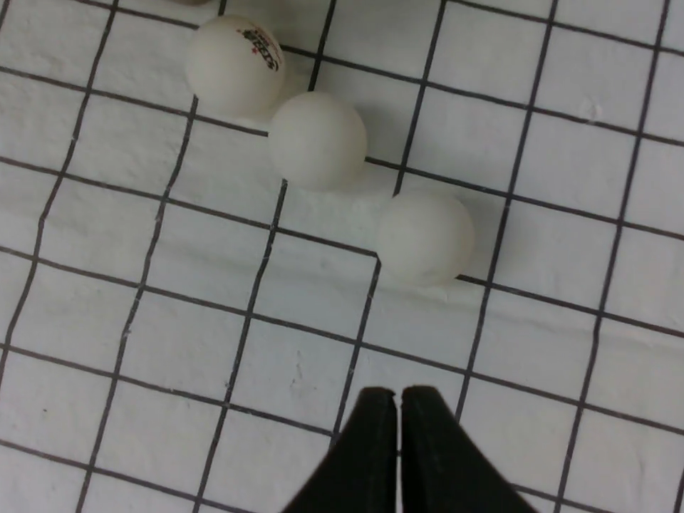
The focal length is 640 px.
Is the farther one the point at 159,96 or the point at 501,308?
the point at 159,96

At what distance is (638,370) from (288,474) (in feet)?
0.505

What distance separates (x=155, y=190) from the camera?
0.293 metres

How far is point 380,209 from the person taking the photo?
28.5 cm

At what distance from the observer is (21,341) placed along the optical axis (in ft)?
0.945

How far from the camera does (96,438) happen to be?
280 mm

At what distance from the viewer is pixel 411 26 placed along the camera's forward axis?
0.296 meters

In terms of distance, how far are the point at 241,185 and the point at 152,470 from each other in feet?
0.419

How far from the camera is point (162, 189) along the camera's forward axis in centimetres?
29.3

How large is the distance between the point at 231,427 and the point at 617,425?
6.39 inches

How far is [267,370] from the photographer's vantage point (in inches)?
10.96

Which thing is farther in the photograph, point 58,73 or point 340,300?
point 58,73

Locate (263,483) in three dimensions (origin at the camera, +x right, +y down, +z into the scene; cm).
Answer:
(-3.3, 9.5, 27.3)

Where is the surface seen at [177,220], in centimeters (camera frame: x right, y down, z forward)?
(-7.2, -1.6, 29.0)

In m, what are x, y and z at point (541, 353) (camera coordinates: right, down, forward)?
(0.085, 0.041, 0.270)

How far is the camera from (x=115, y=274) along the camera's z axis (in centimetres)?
28.9

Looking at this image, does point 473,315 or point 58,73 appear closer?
point 473,315

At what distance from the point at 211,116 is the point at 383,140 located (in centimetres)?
7.9

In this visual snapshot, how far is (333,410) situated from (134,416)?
3.34 inches

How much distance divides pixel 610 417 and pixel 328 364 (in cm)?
12.1

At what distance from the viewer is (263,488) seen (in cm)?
27.2
